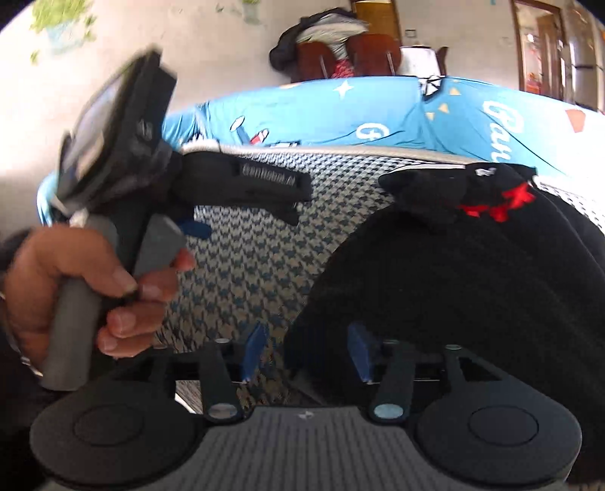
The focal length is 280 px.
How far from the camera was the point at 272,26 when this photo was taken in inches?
56.78

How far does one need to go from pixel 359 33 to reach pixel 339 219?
1620 millimetres

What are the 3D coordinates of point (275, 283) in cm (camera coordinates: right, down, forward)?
(-3.3, 2.3, 31.9)

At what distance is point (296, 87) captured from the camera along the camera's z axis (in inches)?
24.60

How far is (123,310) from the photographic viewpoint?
115 millimetres

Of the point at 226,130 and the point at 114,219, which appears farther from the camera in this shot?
the point at 226,130

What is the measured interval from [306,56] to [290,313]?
1806 millimetres

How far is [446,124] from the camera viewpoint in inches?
18.32

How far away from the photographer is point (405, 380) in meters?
0.068

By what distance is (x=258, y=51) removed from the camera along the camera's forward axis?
1434 millimetres

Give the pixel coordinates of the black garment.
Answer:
(453, 283)

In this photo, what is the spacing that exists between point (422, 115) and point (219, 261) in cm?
48.1

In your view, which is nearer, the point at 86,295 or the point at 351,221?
the point at 86,295

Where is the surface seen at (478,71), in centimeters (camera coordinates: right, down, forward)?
(236.7, -260.4, 261.8)

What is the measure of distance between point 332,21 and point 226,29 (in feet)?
2.077

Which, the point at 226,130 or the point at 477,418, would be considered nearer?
the point at 477,418

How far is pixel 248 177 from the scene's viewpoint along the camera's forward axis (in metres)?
0.140

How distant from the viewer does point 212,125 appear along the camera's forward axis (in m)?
0.798
